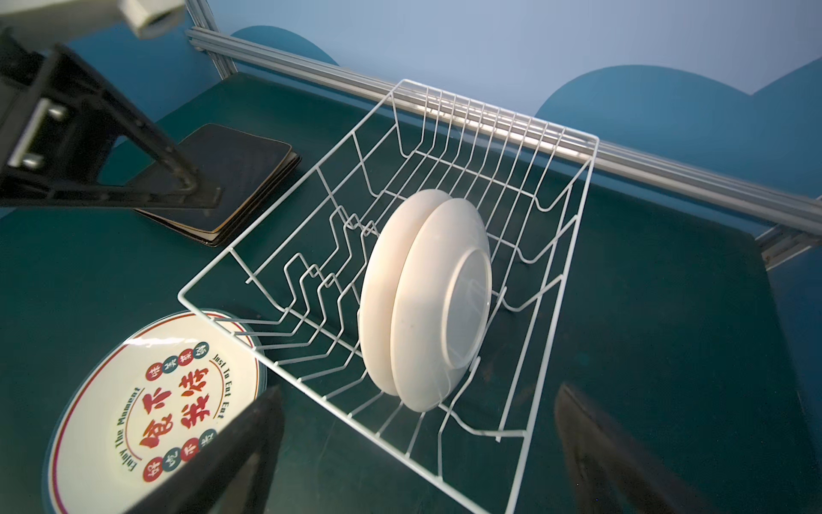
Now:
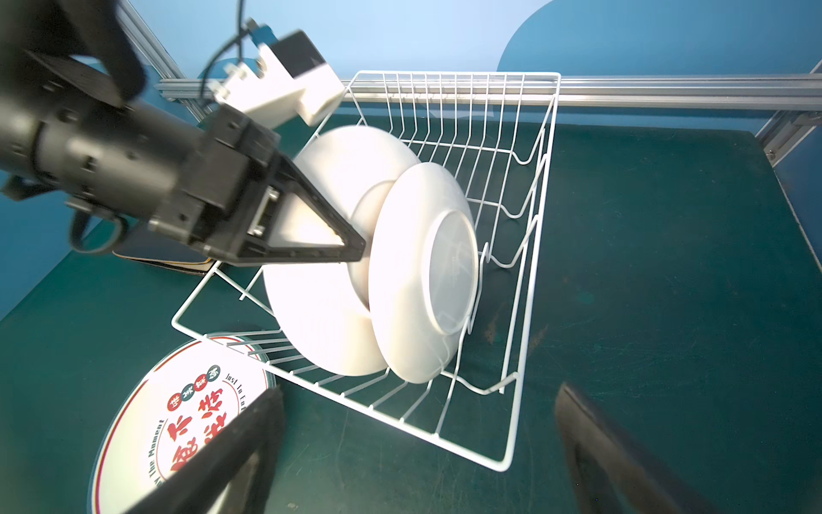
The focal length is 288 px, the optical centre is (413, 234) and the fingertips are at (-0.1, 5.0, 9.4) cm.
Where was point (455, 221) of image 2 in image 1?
[476, 259]
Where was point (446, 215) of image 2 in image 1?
[470, 253]
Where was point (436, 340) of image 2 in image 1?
[440, 372]
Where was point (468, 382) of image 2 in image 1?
[460, 418]
